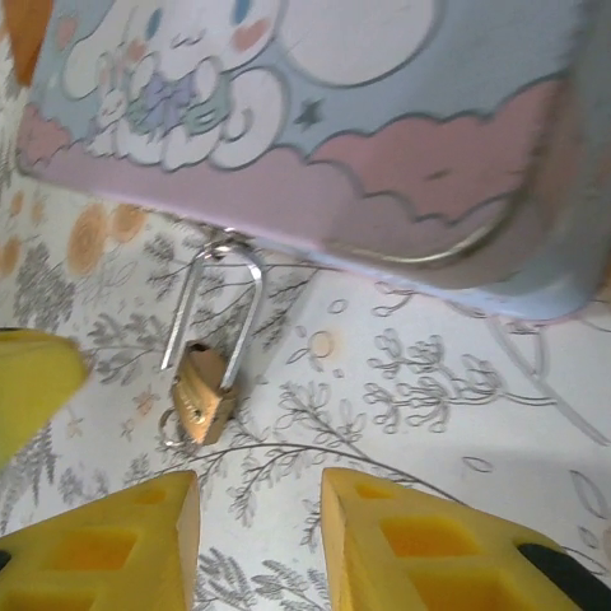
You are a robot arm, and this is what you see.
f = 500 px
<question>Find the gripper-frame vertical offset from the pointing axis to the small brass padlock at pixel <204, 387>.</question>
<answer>3.0 cm down</answer>
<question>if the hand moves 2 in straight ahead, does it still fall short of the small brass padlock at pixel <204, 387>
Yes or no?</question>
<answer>Yes</answer>
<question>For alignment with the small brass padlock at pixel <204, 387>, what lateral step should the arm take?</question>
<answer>1.8 cm to the left</answer>
